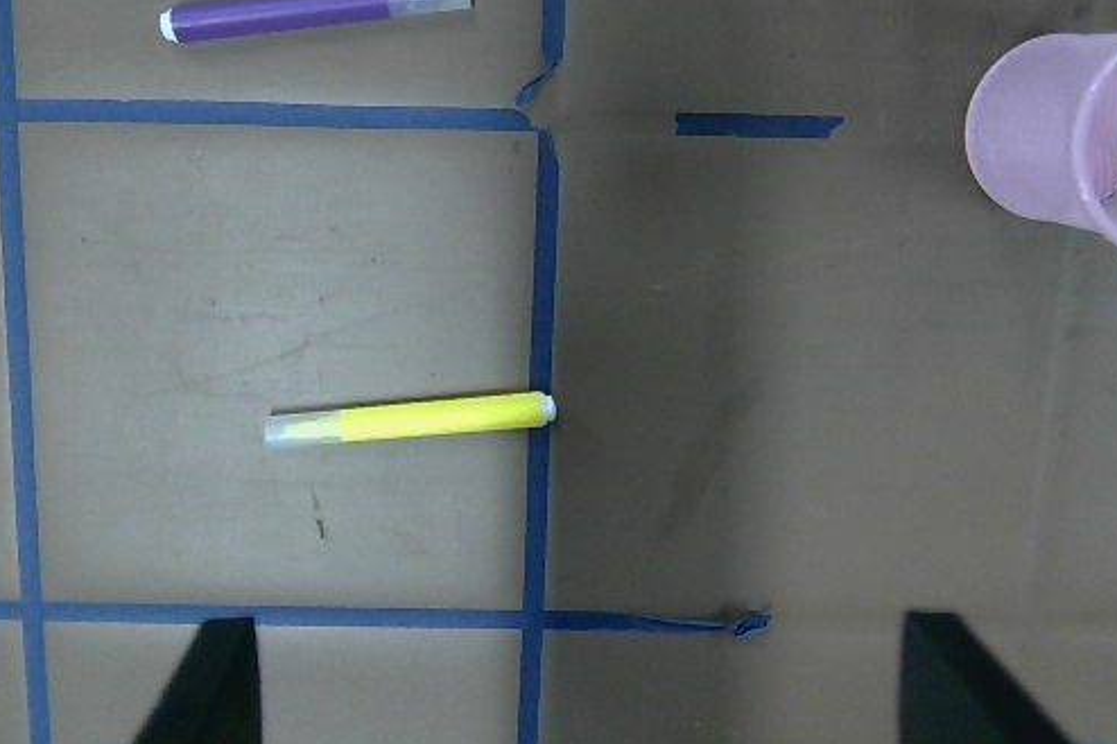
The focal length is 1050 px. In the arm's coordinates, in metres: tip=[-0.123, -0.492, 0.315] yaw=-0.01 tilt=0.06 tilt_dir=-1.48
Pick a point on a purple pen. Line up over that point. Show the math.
Purple pen: pixel (193, 21)
Going straight down, the gripper lands at: (525, 262)
Gap right in the picture ≈ -0.141 m
Gap up in the picture ≈ 0.109 m
Picture right, in the arm's axes = (cos(yaw), sin(yaw)) = (cos(-0.01), sin(-0.01)) = (1.000, -0.010)
Picture up, in the arm's axes = (-sin(yaw), cos(yaw)) = (0.010, 1.000)
Move = gap right × picture right + gap up × picture up = -0.141 × (1.000, -0.010) + 0.109 × (0.010, 1.000) = (-0.140, 0.110) m
Goal = tip + move = (-0.123, -0.492) + (-0.140, 0.110) = (-0.263, -0.382) m
Distance to move = √((-0.140)² + 0.110²) = 0.178 m
Already lined up (within 0.02 m)? 0.178 ≥ 0.02, so no
